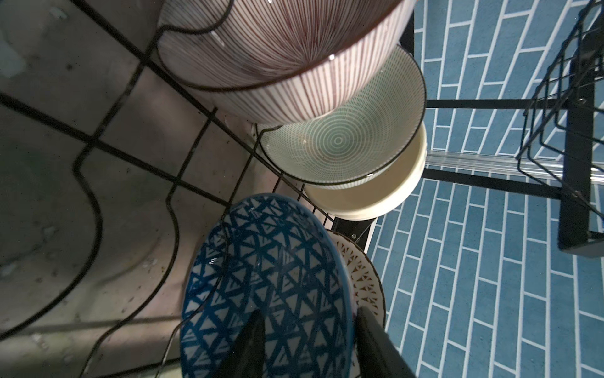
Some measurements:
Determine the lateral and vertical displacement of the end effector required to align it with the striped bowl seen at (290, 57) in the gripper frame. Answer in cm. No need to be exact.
You'd move 1 cm to the left and 10 cm up.
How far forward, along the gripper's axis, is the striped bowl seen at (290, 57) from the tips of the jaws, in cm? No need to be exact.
About 9 cm along the axis.
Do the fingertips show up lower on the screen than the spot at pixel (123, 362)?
No.
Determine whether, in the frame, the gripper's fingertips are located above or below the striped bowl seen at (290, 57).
In the frame, the gripper's fingertips are below the striped bowl seen at (290, 57).
